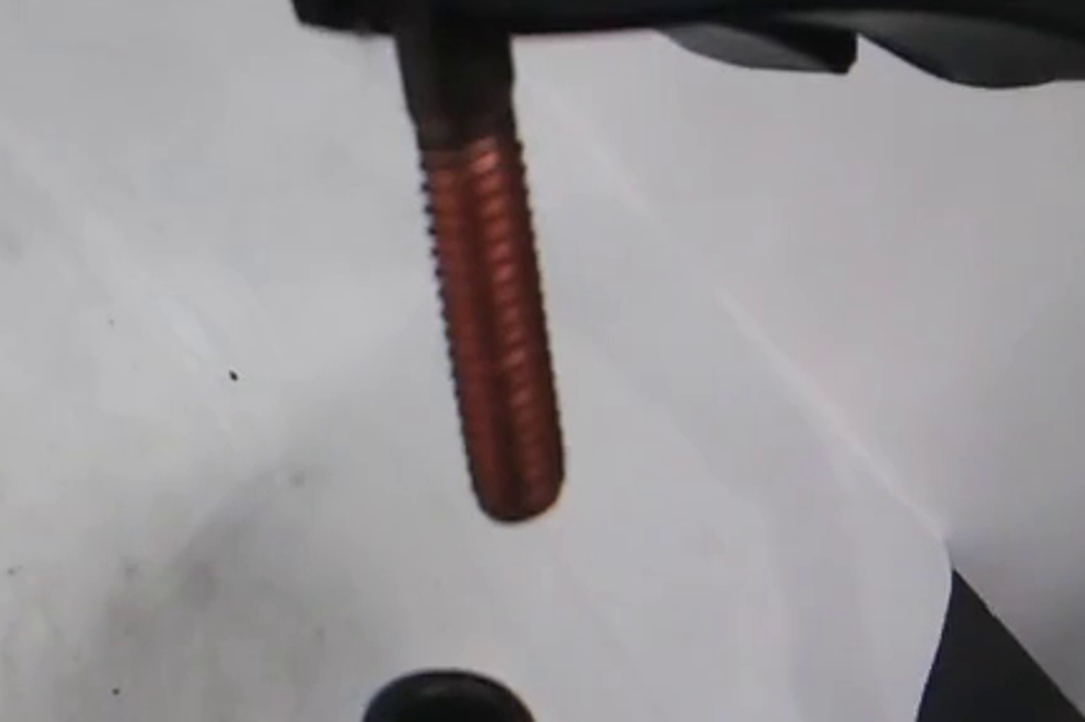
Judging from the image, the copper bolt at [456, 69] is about 4 centimeters long.
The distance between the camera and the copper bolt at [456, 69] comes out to 8 centimeters.
